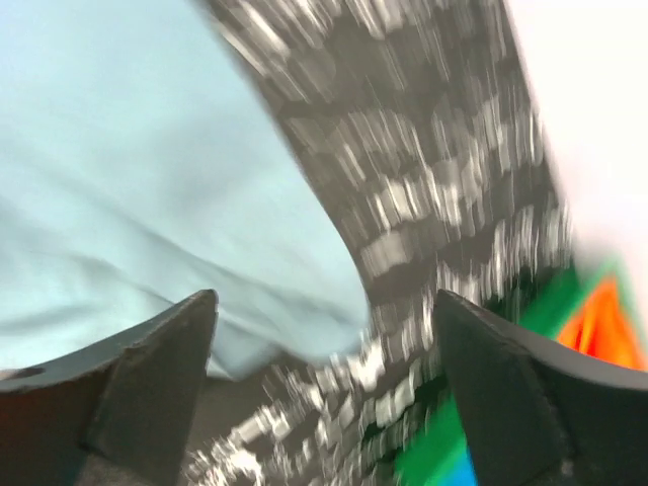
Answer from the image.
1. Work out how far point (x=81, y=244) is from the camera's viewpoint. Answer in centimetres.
About 27.2 centimetres.
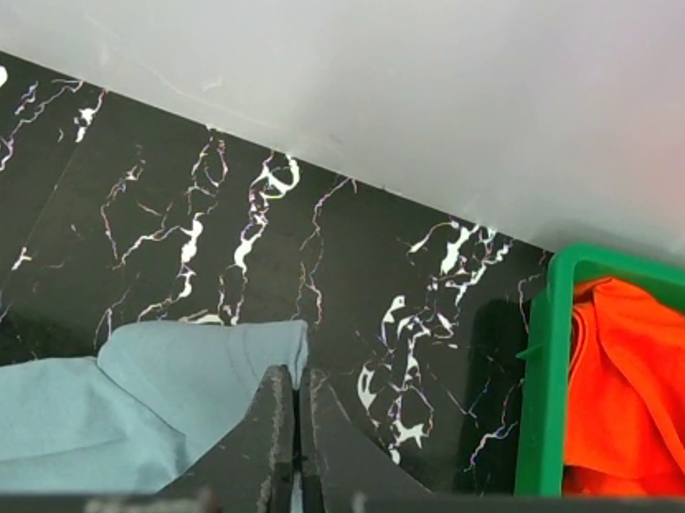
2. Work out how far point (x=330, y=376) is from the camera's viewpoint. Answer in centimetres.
About 39.6 centimetres.
